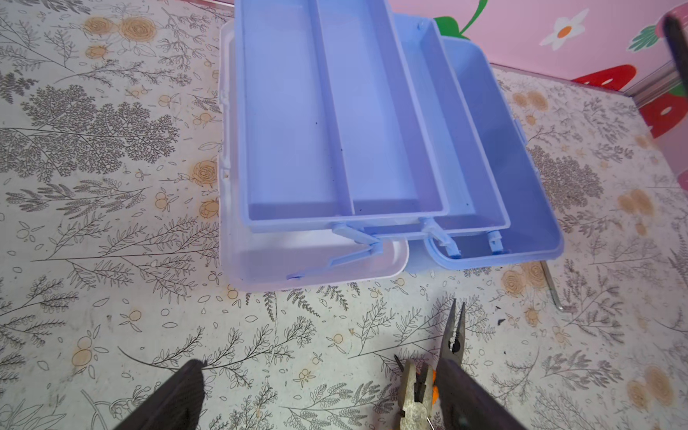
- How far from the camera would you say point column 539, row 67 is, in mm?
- 548 millimetres
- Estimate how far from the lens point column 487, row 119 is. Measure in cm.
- 34.5 centimetres
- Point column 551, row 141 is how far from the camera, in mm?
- 458 millimetres
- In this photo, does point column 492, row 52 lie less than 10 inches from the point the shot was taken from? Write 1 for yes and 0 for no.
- 0
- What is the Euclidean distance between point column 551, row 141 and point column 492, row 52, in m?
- 0.185 metres
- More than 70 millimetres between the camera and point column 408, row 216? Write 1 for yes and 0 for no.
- 1
